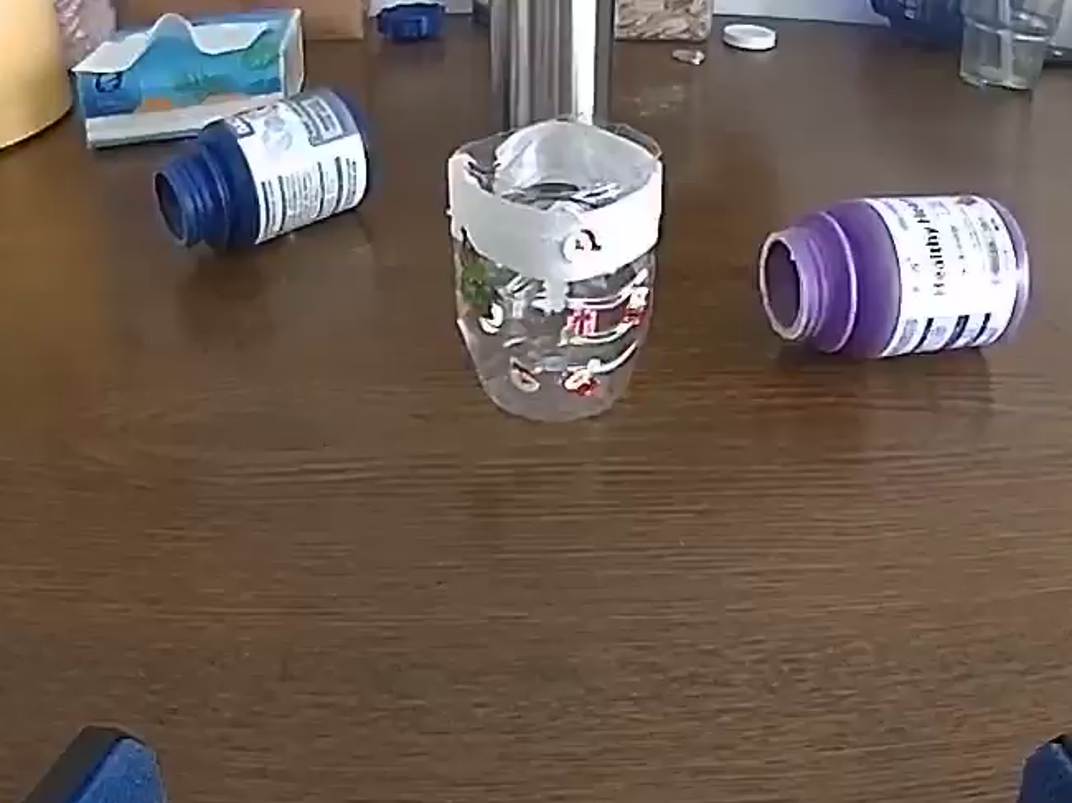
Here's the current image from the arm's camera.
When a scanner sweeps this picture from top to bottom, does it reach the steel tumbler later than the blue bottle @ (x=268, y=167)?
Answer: no
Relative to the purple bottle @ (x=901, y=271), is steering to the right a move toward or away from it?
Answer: toward
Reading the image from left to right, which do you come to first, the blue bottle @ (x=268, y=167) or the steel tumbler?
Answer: the blue bottle
